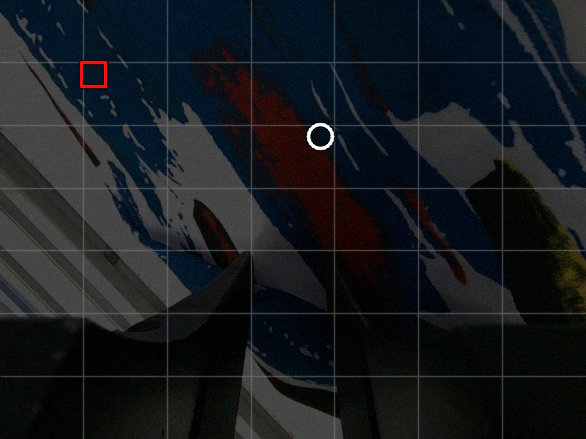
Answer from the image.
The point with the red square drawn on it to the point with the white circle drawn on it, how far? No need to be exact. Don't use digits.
Ten centimetres.
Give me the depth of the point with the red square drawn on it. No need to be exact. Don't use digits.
Fifteen centimetres.
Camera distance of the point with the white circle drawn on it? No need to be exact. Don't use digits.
Thirteen centimetres.
